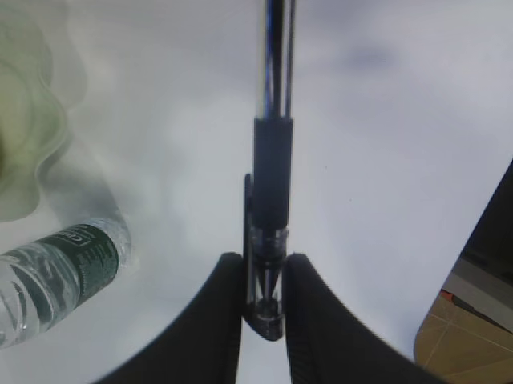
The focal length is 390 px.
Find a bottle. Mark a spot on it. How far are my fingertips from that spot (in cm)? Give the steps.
Where the fingertips would meet: at (264, 282), depth ~ 12.0 cm
Bottle: at (52, 274), depth ~ 26.7 cm
Forward = object depth - fingertip depth = 26.7 - 12.0 = 14.7 cm
Right of the fingertips ~ -13.9 cm
Down from the fingertips ~ 3.2 cm
Straight-line distance = sqrt(forward**2 + right**2 + down**2) = sqrt(14.7**2 + (-13.9)**2 + 3.2**2) = 20.5 cm
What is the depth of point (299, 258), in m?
0.113
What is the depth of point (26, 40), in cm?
33.8
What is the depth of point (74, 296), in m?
0.283
